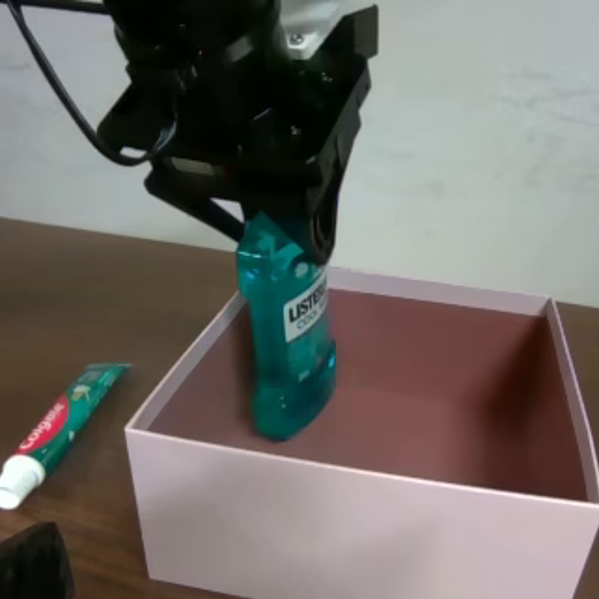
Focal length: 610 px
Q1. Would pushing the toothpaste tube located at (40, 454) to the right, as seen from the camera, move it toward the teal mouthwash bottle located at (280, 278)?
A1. Yes.

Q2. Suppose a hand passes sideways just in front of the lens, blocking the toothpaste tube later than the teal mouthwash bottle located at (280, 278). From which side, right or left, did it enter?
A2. Right.

